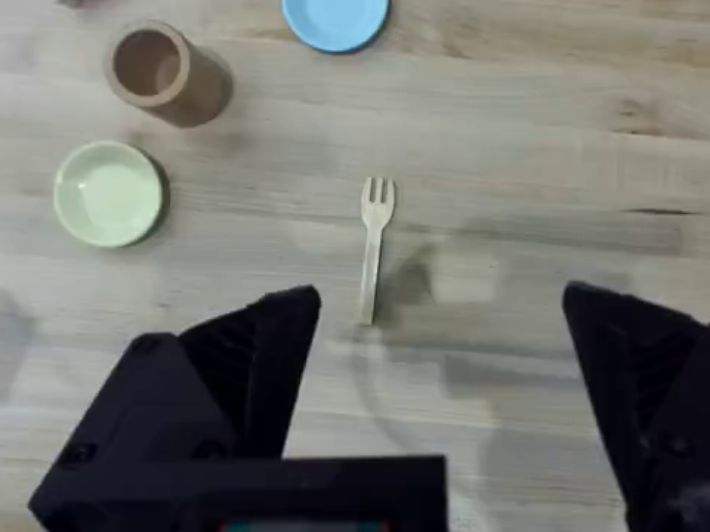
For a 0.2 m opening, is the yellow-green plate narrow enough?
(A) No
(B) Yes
B

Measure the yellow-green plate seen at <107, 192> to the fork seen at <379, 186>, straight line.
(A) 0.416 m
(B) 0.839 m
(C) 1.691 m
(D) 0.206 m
D

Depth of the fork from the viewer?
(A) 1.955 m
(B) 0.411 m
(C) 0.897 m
B

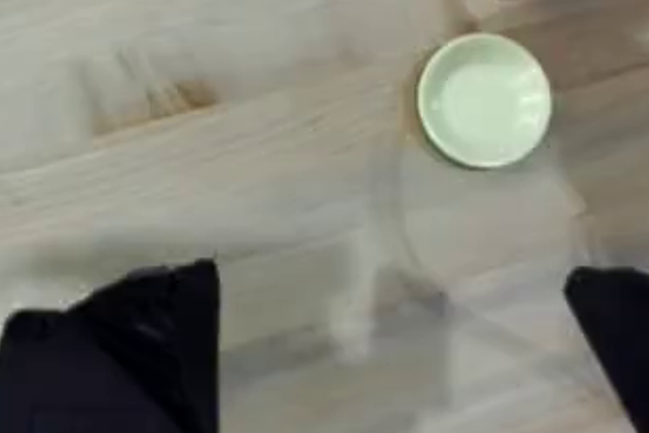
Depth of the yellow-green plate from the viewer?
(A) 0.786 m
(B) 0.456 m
B

